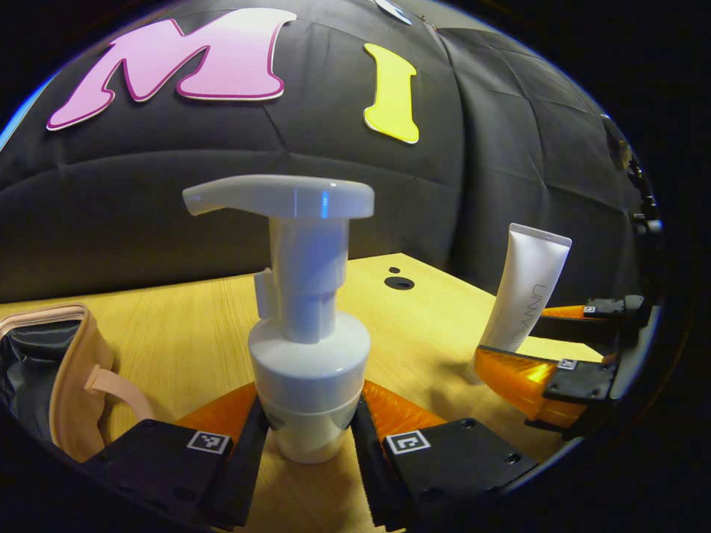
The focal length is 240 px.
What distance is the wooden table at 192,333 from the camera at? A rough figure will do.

0.23 meters

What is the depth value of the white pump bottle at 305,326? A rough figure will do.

0.07 meters

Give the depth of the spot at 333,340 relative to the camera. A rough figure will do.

0.08 meters

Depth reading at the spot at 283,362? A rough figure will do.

0.07 meters

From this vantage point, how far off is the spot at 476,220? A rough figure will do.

0.67 meters

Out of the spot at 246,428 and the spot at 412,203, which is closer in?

The spot at 246,428

